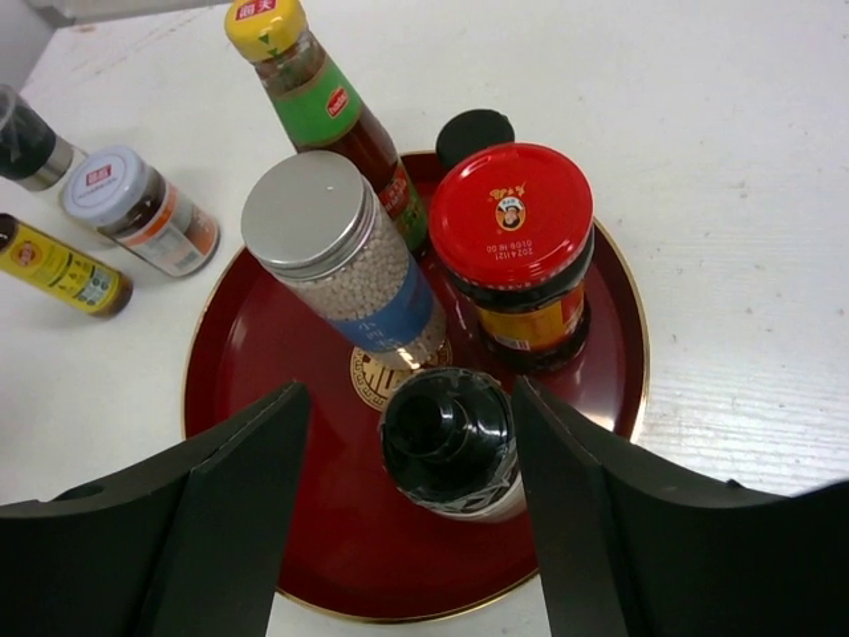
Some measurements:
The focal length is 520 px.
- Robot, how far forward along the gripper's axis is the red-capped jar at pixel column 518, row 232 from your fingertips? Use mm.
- 76 mm
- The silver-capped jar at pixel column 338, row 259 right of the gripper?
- no
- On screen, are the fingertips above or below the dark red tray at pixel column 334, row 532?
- above
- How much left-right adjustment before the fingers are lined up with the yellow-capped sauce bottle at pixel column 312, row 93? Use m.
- 0.046 m left
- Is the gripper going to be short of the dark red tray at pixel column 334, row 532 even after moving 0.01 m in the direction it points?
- yes
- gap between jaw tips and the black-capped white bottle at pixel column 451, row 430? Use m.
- 0.035 m
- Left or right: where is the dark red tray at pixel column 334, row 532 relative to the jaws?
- left
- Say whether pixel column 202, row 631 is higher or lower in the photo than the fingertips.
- lower
